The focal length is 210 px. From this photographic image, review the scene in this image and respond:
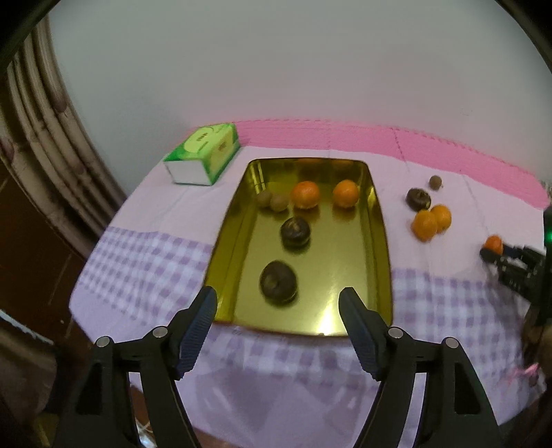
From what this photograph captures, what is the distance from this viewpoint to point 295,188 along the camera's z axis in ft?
0.932

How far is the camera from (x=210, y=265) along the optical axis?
0.208 meters

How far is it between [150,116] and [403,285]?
80.6 centimetres

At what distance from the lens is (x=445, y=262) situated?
21.7 cm

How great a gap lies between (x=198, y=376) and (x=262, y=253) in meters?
0.168

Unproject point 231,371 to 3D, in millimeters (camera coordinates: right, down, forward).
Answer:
(-46, 141, 182)

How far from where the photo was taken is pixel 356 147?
38.7 cm

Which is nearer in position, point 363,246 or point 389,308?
point 389,308

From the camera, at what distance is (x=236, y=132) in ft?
1.329

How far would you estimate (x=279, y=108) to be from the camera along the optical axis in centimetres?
47.8

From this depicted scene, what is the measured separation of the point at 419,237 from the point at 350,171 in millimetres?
139

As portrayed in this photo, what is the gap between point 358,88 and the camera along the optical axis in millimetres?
378

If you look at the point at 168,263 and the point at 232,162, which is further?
the point at 232,162

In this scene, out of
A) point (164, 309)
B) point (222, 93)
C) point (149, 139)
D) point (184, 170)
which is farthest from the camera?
point (149, 139)

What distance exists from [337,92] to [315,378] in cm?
53.9

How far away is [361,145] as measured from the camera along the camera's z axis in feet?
1.286

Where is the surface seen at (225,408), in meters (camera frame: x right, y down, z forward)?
(-0.052, 0.177, 0.157)
